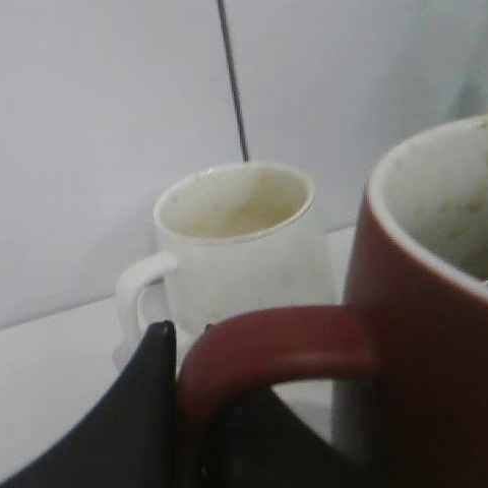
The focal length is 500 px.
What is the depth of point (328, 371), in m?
0.07
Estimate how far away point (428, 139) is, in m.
0.10
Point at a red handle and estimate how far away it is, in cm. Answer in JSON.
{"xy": [256, 350], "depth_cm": 7.8}
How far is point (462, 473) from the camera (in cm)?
6.7
